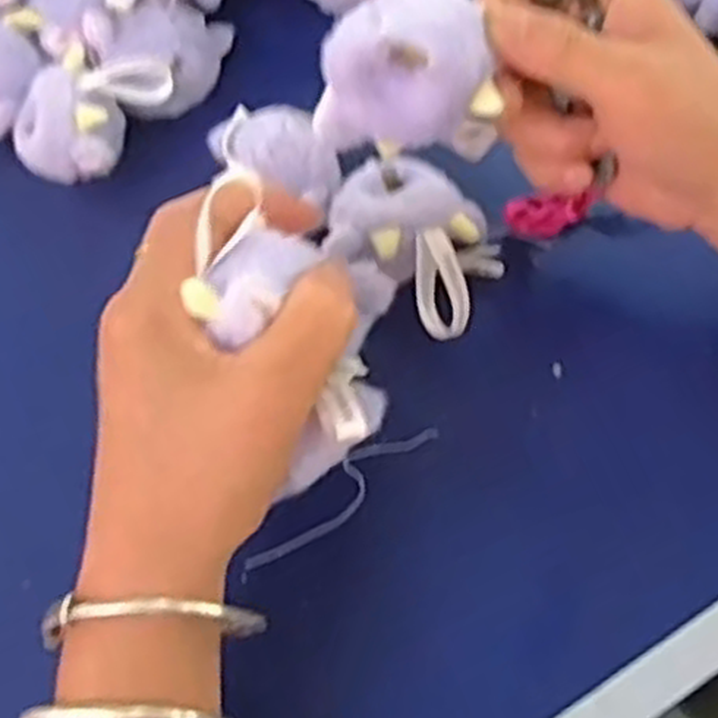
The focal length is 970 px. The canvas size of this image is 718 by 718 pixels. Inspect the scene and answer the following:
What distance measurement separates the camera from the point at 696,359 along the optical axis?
0.401 meters

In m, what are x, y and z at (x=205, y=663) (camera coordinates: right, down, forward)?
(-0.047, 0.096, 0.326)

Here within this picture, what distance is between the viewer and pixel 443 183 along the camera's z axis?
16.81 inches

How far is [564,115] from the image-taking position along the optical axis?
0.357m

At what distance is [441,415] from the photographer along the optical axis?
41.2 cm

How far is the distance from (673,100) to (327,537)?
0.213m

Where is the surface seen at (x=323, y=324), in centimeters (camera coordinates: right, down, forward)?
(-1.0, -1.1, 30.1)

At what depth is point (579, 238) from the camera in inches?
17.36

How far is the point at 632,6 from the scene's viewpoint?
0.336 metres

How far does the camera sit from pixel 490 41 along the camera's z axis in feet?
1.075

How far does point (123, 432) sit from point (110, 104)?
0.215m

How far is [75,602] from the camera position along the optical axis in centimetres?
31.0

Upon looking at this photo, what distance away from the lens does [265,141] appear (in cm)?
43.5

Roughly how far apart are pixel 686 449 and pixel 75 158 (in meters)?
0.302

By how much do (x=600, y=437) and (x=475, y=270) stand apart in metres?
0.091

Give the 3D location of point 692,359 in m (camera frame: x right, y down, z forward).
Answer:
(0.142, 0.000, 0.402)
